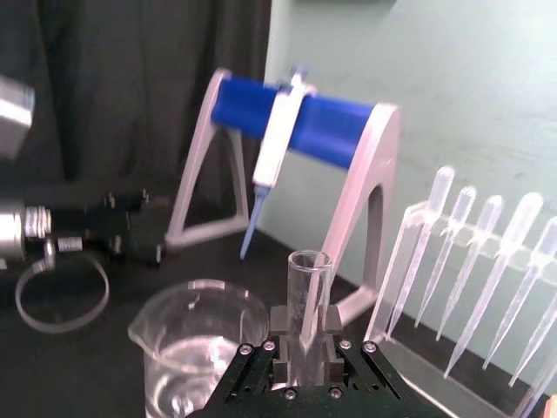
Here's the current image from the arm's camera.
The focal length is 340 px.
(1) What's the as-the-crow-flies distance from point column 493, row 133 to point column 528, row 56 in centimeters? No need to be exact. Answer in JSON.
Solution: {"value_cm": 13}
(2) I want to know how far point column 493, row 133 is from the camera. Use centimeters. No need to be exact. Answer in JSON.
Solution: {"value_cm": 61}
(3) Which one is more distant from the lens: point column 442, row 13 or point column 272, row 57? Answer in JSON.
Solution: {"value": "point column 272, row 57"}
(4) What's the camera's distance to point column 528, row 56 in centimeters? No need to be exact. Answer in JSON.
Solution: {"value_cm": 55}
